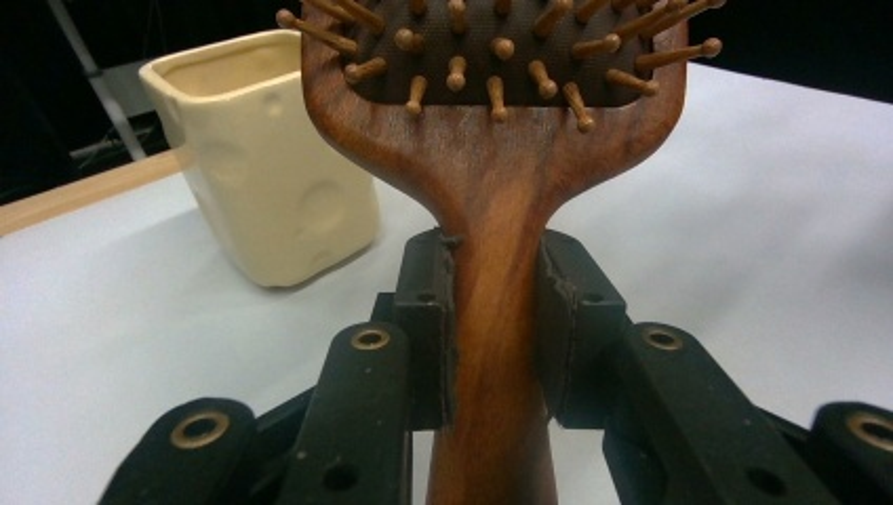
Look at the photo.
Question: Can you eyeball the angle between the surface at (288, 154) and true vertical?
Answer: 1 degree.

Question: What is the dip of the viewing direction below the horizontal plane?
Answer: 41 degrees.

